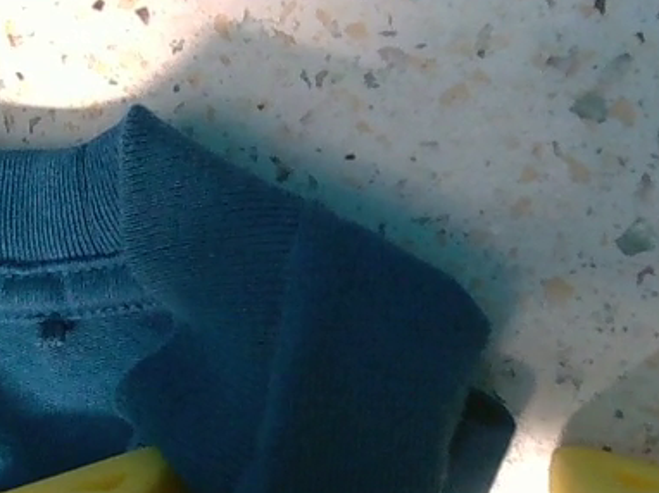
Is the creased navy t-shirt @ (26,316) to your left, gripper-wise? Yes.
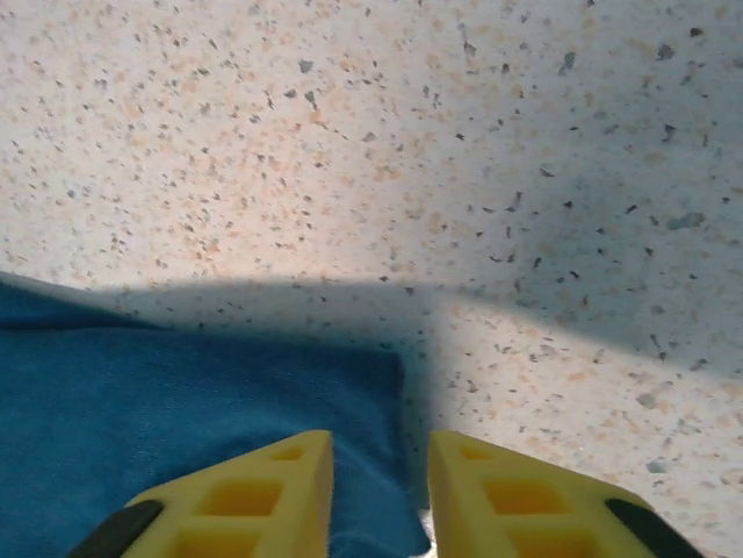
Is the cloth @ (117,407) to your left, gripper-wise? Yes.
